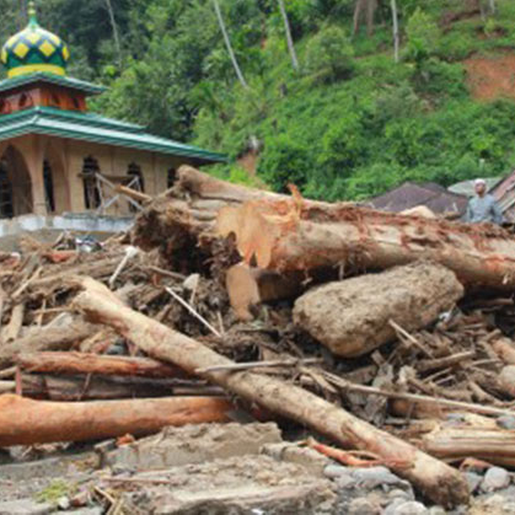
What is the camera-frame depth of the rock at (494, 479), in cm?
524.2
